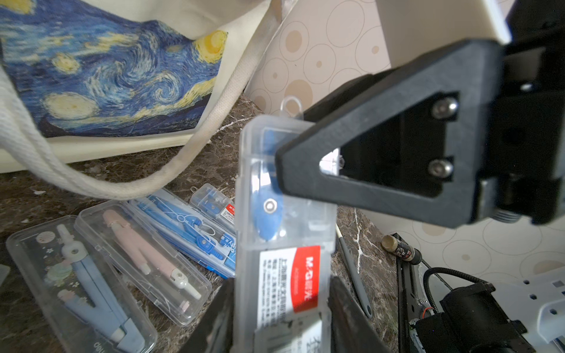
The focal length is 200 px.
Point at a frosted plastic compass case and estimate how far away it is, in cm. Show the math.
Location: (122, 236)
Edges: (92, 207), (200, 309)
Size in the image = √((200 − 92)² + (309 − 207)²) = 149 px
Real size ≈ 14.1 cm
Distance = focal length × real size ÷ size in the image = 200 × 14.1 ÷ 149 = 18.9 cm
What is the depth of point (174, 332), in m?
0.185
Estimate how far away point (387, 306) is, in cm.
38.3
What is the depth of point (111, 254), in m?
0.183
